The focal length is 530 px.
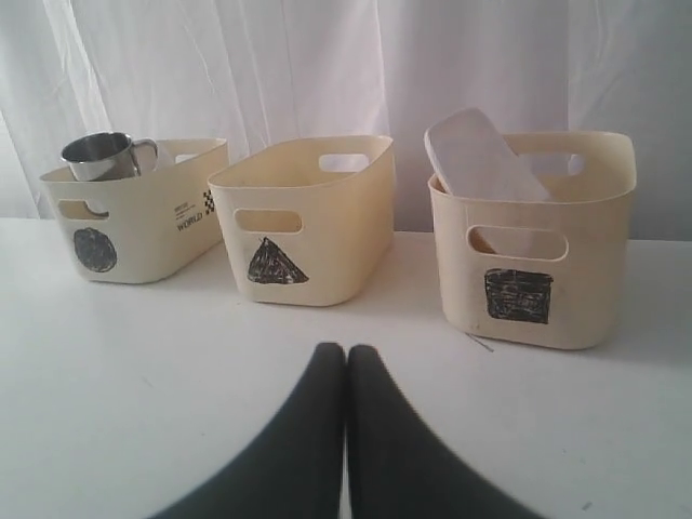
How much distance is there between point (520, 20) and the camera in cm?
66.2

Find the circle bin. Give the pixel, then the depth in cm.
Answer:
[135,222], 66.2 cm

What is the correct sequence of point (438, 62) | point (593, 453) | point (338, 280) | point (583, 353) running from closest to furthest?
point (593, 453) < point (583, 353) < point (338, 280) < point (438, 62)

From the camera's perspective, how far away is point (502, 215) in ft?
1.448

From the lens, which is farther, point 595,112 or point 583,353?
point 595,112

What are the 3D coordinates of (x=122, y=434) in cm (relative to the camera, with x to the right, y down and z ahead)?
(-18.2, 16.2, 44.0)

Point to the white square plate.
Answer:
(481, 157)

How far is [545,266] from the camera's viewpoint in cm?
44.9

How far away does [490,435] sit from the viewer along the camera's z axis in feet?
1.280

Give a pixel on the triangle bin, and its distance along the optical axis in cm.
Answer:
(304, 222), 54.5 cm

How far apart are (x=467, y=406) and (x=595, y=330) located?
14.0 centimetres

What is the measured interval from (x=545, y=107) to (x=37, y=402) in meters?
0.660

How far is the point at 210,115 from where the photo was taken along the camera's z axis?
92.8 cm

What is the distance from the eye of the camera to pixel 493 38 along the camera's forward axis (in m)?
0.681

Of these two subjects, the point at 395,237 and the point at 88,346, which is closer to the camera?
the point at 88,346

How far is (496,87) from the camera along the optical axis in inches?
27.76

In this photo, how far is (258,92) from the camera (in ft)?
2.861

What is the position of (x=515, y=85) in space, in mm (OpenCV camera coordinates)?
(221, -196, 697)

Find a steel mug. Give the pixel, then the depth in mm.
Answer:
(101, 155), 690 mm

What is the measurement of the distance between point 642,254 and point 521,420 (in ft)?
1.148

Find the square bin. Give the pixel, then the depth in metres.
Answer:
(530, 254), 0.464 metres

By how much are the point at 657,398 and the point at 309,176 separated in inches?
20.69
